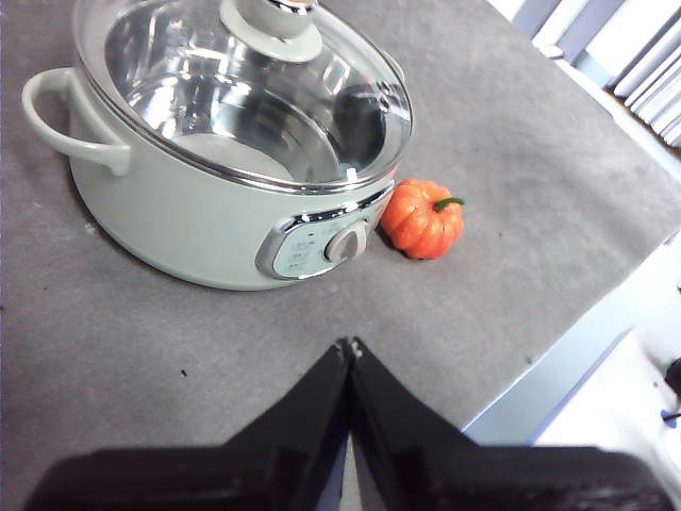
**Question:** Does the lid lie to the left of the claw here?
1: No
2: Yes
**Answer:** 2

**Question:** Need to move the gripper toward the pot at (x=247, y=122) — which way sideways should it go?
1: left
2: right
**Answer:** 1

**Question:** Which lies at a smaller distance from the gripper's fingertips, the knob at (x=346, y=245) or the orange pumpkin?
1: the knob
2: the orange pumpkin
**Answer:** 1

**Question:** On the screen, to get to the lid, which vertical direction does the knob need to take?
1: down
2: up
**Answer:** 2

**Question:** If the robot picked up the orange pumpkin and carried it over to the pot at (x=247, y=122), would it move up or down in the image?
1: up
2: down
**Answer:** 1

